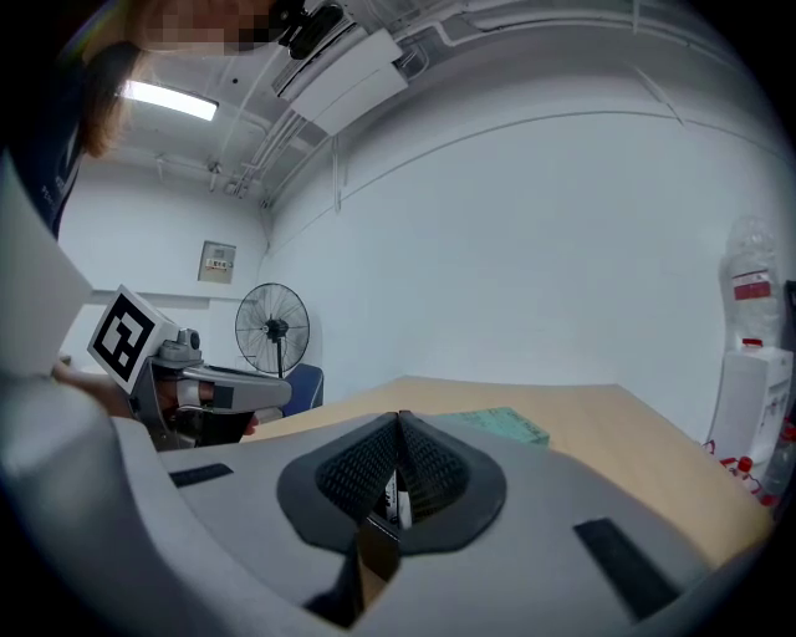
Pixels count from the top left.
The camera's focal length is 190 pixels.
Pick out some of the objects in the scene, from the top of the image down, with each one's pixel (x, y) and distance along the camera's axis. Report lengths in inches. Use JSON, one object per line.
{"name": "black electric fan", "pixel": [271, 322], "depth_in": 54.3}
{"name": "blue chair", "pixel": [306, 381], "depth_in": 34.8}
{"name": "green box", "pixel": [506, 422], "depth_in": 13.8}

